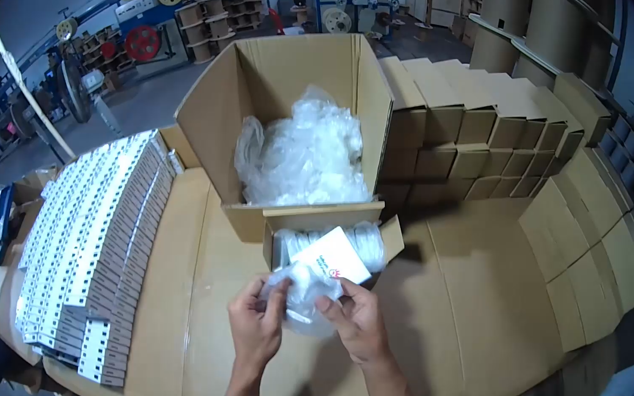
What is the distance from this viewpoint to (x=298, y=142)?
2.023ft

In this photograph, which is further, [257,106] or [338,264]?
[257,106]

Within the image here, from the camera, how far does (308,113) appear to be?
635 millimetres

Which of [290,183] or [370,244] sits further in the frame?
[290,183]

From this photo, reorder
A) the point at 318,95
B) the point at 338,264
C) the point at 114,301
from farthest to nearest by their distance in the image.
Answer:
the point at 318,95
the point at 114,301
the point at 338,264

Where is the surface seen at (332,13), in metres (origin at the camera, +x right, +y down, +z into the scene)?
(0.300, -2.737, 3.168)

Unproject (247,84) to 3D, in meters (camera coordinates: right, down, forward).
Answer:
(-0.169, -0.287, 0.594)

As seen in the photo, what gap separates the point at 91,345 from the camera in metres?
0.348

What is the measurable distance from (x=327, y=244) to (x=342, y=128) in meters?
0.345

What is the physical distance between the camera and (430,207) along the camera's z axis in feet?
2.203

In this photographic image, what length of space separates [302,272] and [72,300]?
0.503 metres

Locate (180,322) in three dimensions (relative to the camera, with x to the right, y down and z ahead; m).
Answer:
(-0.309, 0.287, 0.492)

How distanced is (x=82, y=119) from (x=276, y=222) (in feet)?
5.066

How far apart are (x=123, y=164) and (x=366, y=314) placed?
2.310 feet

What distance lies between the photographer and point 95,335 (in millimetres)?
366

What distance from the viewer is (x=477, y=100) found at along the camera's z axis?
1.521 ft

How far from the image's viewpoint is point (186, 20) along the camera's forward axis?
3.340m

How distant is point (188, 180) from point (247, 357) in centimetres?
65.3

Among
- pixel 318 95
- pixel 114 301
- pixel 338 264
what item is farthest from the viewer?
pixel 318 95

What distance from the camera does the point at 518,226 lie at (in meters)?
0.603

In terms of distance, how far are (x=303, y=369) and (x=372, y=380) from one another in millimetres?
204

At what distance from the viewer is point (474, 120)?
0.495 m
